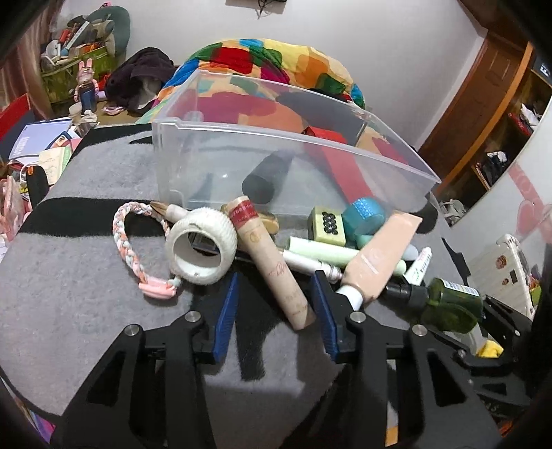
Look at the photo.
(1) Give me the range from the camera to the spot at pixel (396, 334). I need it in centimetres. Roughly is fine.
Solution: 7 centimetres
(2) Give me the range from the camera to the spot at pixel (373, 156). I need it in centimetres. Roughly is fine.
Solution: 14 centimetres
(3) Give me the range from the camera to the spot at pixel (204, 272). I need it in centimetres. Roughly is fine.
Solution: 11 centimetres
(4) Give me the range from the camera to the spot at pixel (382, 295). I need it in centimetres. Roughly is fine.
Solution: 15 centimetres
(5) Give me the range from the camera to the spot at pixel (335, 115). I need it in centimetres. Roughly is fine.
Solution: 26 centimetres
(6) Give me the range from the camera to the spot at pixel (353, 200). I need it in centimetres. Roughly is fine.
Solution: 17 centimetres
